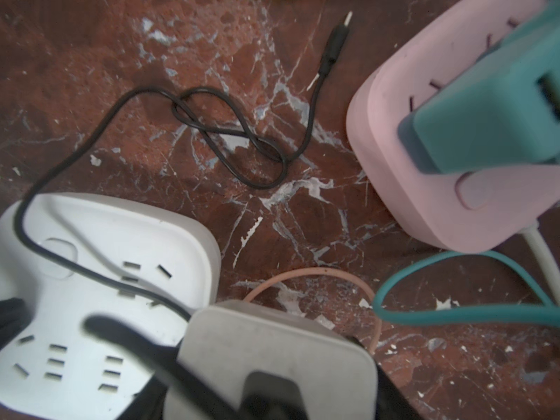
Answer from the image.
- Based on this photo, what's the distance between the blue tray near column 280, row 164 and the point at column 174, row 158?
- I can't tell, because I don't see any blue tray.
- Give the pixel coordinates of the pink socket.
- column 429, row 203
